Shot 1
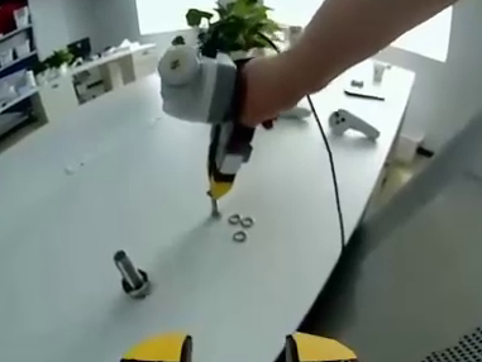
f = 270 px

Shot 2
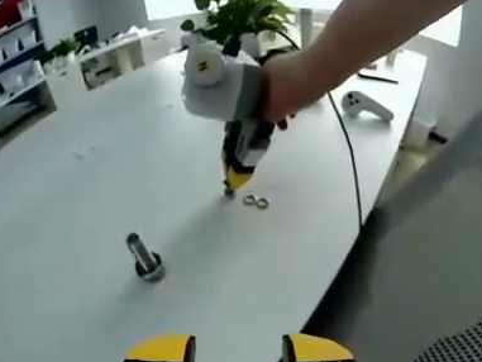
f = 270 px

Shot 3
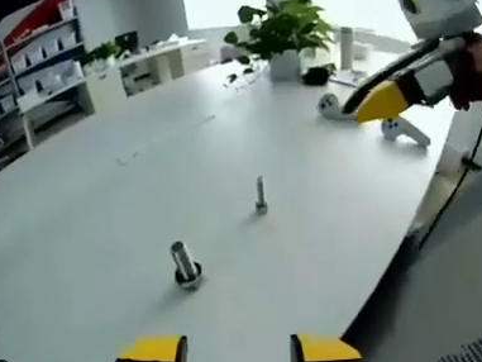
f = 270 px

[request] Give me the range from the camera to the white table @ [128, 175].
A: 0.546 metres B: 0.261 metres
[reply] A
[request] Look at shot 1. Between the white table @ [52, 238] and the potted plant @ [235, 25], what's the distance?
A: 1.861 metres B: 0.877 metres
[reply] B
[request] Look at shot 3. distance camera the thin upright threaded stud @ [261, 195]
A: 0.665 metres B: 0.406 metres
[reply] B
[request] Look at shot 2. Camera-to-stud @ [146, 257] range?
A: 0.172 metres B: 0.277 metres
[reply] B
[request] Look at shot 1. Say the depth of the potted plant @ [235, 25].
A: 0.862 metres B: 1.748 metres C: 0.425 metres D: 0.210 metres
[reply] A
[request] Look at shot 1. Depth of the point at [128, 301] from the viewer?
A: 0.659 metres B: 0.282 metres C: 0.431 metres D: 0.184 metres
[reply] B
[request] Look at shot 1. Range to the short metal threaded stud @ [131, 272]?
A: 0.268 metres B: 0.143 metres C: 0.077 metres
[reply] A
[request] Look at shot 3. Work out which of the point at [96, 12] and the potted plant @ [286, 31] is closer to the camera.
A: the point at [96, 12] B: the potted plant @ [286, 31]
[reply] B
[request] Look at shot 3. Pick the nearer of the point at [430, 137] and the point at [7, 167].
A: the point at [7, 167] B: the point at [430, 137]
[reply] B
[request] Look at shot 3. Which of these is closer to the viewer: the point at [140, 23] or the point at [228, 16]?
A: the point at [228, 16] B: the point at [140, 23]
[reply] A
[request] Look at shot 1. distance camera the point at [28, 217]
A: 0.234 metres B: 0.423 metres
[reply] B
